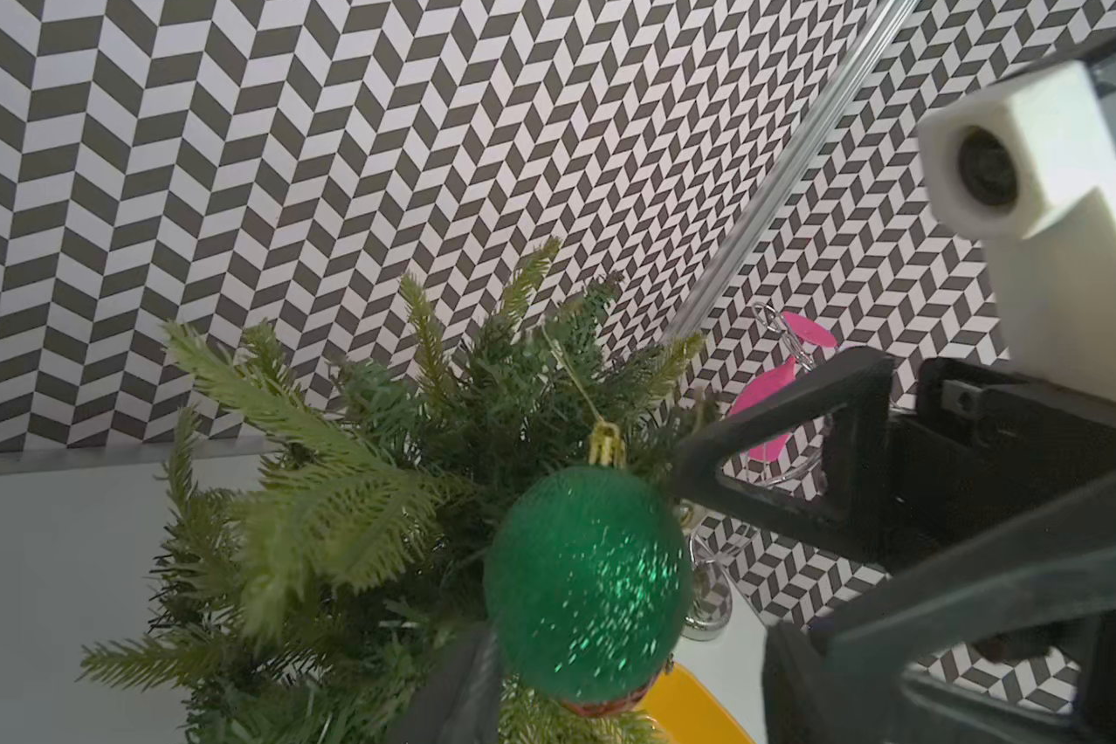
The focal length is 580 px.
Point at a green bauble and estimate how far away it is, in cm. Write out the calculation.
Pixel: (586, 567)
Opposite edges: (485, 584), (691, 584)
Size in the image = 691 − 485 = 206 px
Real size ≈ 5.7 cm
Depth = focal length × real size ÷ size in the image = 580 × 5.7 ÷ 206 = 16.0 cm
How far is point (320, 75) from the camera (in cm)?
42.1
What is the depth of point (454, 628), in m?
0.203
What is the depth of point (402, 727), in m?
0.068
